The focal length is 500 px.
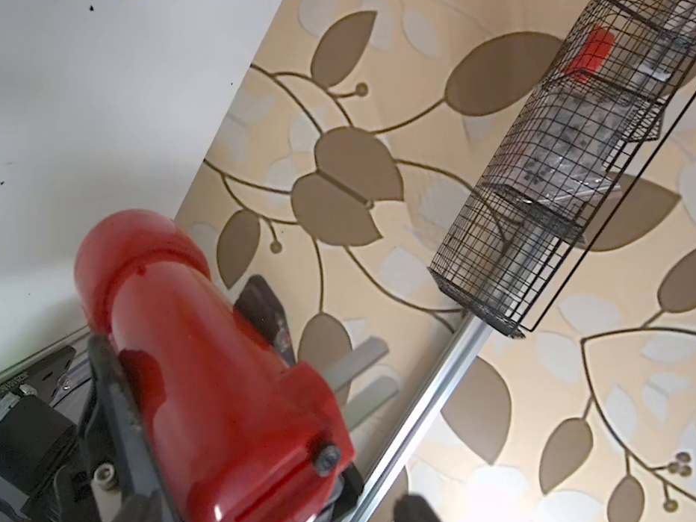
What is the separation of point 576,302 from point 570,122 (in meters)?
0.268

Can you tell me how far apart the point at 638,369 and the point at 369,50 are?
0.521m

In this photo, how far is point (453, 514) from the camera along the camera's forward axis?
2.470 ft

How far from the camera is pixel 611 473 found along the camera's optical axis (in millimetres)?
734

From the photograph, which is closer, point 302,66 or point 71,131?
point 71,131

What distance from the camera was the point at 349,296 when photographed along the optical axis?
2.346 feet

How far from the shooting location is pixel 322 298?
0.717m

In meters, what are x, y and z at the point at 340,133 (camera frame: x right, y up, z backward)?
(-0.015, 0.164, -0.679)

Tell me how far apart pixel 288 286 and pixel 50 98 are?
0.470 m

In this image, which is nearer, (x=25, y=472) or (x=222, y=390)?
(x=222, y=390)

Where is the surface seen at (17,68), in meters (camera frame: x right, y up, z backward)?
(-0.171, 0.093, -0.233)

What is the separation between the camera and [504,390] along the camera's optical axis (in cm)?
72.1

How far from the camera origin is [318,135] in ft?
2.231

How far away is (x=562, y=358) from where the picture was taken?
0.711m

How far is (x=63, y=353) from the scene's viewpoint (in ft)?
1.556

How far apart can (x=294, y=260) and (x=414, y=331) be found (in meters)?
0.191

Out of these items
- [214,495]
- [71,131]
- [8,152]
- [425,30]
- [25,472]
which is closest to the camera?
[214,495]

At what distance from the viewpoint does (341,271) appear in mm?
709

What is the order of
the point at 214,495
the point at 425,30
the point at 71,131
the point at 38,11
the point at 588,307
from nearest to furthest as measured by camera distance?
the point at 214,495
the point at 38,11
the point at 71,131
the point at 425,30
the point at 588,307

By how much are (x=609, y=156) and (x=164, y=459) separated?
497 millimetres

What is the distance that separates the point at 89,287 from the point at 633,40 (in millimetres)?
603

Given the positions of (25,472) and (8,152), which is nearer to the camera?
(8,152)

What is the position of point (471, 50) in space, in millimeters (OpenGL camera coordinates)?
(153, 254, -657)
